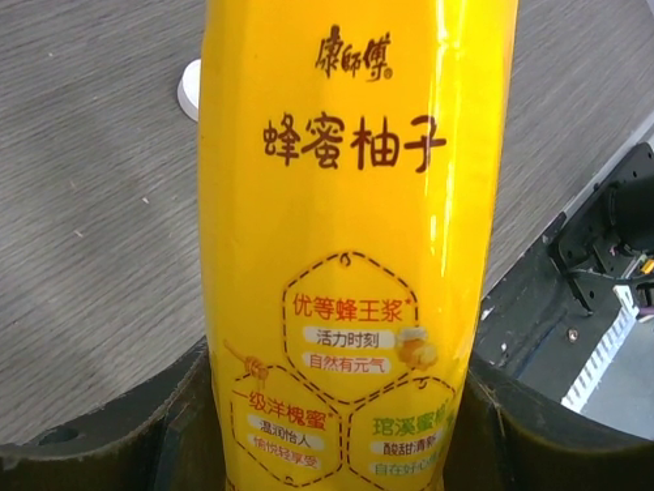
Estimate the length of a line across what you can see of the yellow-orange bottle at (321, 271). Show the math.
True size ≈ 5.0 cm
Opposite edges: (204, 266), (482, 279)
Size in pixels = √((482 - 204)² + (279 - 266)²) = 278 px
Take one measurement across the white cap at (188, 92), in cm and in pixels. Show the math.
True size ≈ 2.4 cm
Opposite edges: (187, 113), (190, 64)
Size in pixels = √((190 - 187)² + (113 - 64)²) = 49 px
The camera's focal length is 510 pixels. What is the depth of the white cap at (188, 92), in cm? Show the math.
Distance from the camera = focal length · true size / size in pixels = 510 · 2.4 / 49 = 25.0 cm
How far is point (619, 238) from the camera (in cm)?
44.1
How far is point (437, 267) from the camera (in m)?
0.085
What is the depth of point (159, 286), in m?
0.248
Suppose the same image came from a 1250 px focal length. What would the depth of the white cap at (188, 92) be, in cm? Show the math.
Distance from the camera = focal length · true size / size in pixels = 1250 · 2.4 / 49 = 61.2 cm
